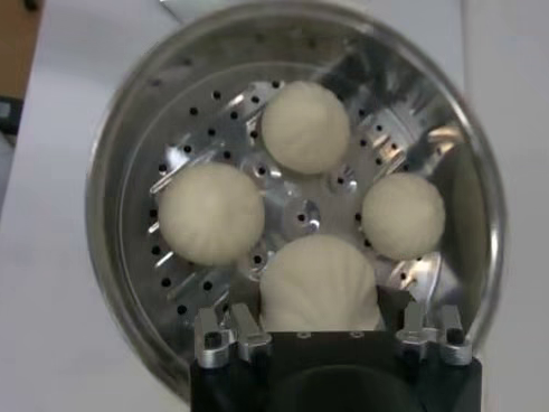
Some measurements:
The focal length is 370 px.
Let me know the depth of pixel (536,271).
Depth: 17.3 inches.
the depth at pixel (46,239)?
It's 15.9 inches away.
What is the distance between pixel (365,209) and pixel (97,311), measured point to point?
I'd say 11.7 inches.
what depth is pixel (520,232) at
Close to 18.2 inches.
